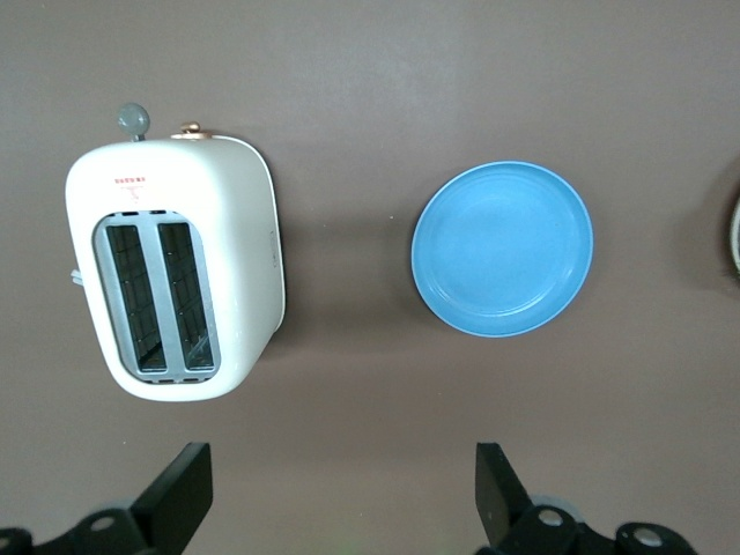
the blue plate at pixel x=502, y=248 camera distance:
51 cm
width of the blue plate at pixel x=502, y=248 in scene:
20 cm
